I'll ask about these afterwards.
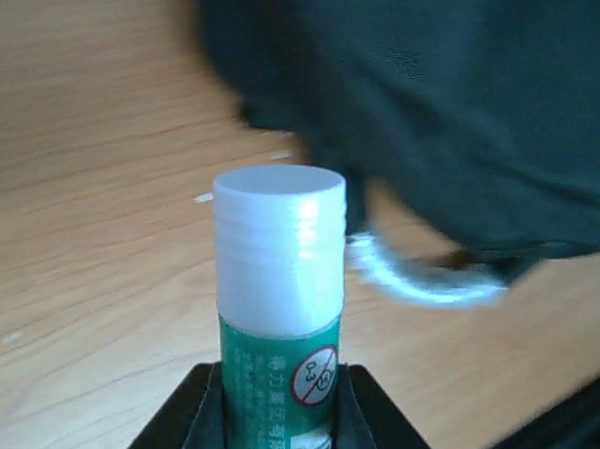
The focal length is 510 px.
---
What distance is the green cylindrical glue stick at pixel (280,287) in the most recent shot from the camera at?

7.1cm

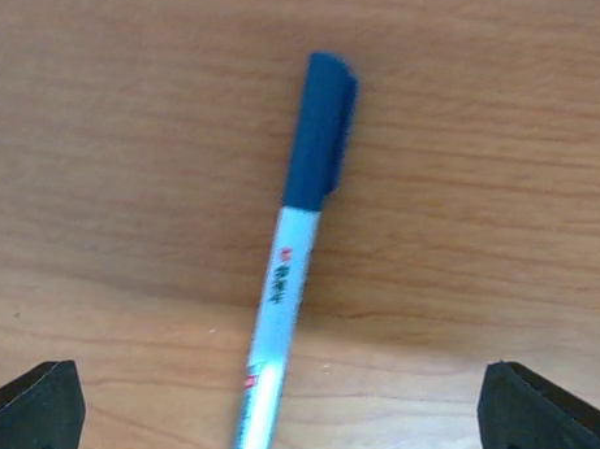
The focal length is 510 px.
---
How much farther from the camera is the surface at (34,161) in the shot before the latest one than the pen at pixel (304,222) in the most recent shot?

5.7cm

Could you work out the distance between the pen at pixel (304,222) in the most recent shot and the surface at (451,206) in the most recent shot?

4.0cm

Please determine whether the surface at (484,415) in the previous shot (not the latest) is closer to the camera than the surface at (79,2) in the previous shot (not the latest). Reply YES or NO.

NO

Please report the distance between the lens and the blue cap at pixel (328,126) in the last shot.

13.3cm

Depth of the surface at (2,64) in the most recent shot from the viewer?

15.4cm

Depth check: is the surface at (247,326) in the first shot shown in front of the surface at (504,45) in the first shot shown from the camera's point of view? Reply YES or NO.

YES

